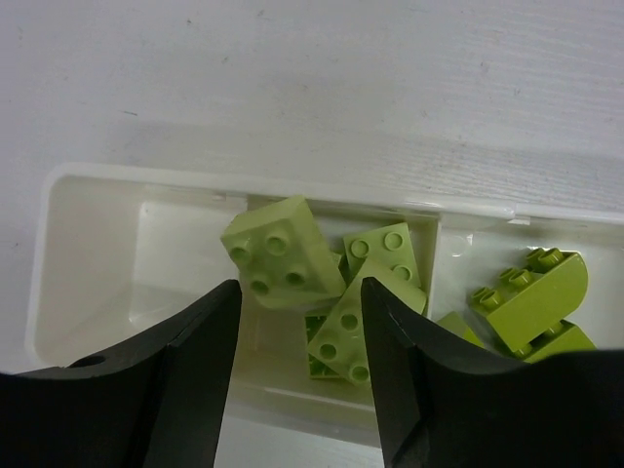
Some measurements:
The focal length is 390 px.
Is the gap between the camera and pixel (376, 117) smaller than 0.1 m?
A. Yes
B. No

B

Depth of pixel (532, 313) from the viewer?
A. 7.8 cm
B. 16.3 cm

B

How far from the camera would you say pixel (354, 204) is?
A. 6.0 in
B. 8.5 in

A

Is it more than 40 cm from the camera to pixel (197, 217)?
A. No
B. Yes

A

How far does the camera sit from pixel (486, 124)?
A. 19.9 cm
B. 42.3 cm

A

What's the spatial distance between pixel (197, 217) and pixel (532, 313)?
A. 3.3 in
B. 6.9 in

B

